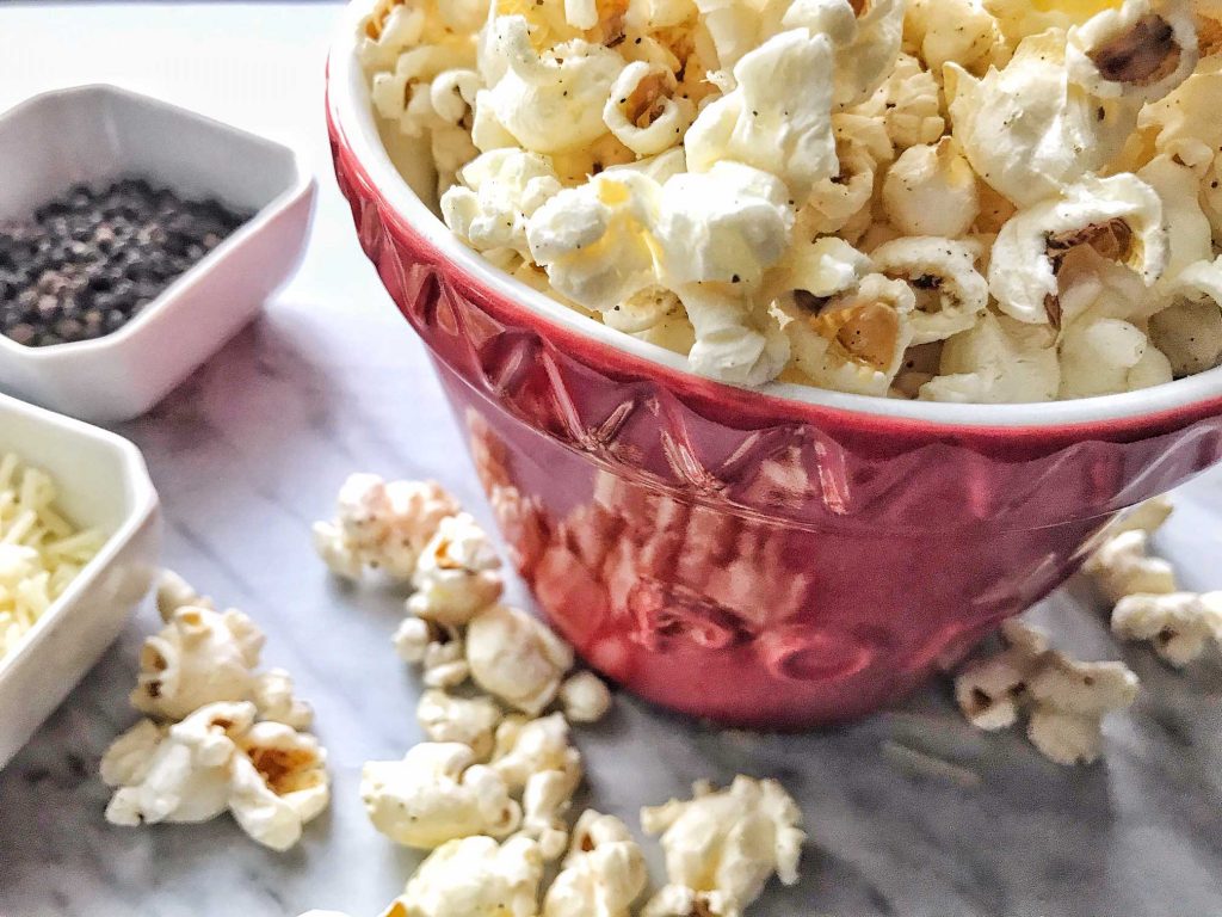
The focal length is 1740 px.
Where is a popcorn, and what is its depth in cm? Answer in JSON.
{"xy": [218, 773], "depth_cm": 28.9}
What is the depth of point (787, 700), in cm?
29.6
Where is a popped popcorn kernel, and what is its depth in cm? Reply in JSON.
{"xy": [1045, 695], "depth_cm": 30.7}
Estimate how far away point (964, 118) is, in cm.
23.6
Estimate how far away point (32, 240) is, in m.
0.38
